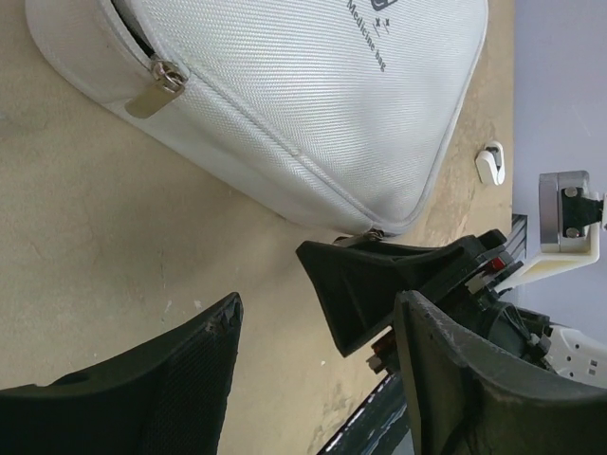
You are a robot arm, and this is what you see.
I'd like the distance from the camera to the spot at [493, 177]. 0.59 m
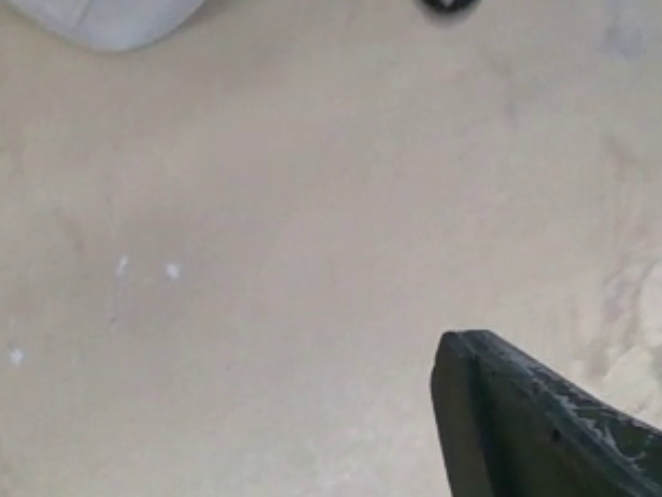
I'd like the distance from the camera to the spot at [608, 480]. 0.10 m
